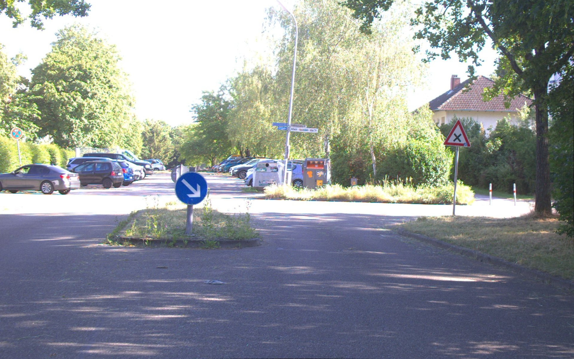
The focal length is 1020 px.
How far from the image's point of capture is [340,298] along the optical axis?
1164 centimetres

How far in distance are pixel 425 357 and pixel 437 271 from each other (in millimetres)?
7142

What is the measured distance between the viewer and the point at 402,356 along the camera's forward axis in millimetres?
8394

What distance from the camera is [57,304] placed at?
35.5ft

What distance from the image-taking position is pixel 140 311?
10.4 m

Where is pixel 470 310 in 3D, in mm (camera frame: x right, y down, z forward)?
(2020, 1456, 11174)

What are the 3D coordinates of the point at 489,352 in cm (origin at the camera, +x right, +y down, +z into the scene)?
(173, 148, 865)

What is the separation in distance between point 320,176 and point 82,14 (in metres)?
26.8

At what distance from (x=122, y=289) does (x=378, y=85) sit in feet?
132

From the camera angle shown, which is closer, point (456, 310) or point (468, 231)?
point (456, 310)

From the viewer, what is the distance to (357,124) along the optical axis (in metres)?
52.5

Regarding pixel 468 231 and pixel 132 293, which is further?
pixel 468 231

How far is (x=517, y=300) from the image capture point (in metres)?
12.2

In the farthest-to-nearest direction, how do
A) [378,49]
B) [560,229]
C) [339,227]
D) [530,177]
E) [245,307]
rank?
[530,177] → [378,49] → [339,227] → [560,229] → [245,307]

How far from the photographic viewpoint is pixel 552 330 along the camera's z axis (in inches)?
392

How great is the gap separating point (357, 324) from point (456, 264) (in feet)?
23.3

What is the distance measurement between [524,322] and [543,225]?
14090mm

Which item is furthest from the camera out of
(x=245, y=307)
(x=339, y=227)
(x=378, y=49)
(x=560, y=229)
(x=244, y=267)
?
(x=378, y=49)

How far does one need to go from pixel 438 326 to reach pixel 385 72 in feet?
133

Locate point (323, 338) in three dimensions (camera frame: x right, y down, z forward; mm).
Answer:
(339, 1421, 8995)

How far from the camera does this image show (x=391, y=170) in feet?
170

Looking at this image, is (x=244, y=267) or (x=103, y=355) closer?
(x=103, y=355)

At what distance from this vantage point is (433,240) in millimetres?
21540
